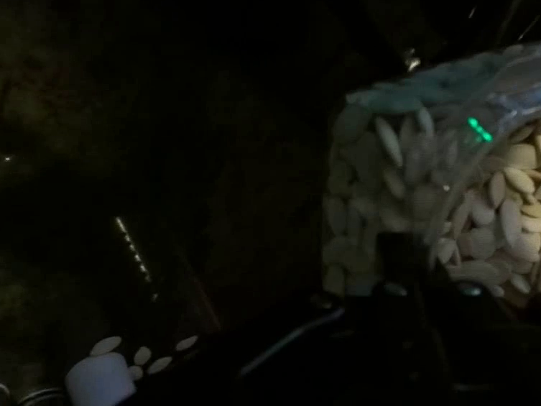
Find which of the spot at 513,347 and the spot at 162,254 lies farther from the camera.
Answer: the spot at 162,254
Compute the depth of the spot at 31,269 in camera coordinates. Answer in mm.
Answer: 304 mm
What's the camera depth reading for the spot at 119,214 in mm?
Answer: 313 mm
